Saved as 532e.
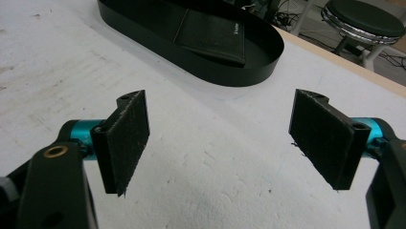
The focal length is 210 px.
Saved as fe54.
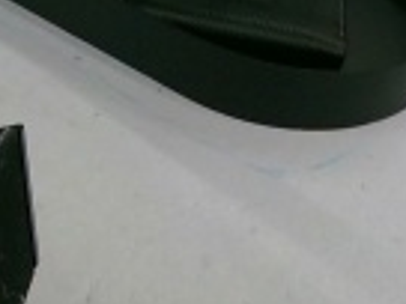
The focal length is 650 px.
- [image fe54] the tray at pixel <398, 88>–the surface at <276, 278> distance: 9.6 centimeters.
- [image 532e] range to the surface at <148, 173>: 17.3 centimeters.
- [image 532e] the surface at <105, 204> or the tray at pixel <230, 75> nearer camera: The surface at <105, 204>.
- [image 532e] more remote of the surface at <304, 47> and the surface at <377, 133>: The surface at <304, 47>.
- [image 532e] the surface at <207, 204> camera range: 16.5 centimeters.
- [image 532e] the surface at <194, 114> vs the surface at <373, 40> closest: The surface at <194, 114>.
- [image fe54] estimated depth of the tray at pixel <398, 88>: 25.4 centimeters.
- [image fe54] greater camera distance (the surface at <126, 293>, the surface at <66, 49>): The surface at <66, 49>.
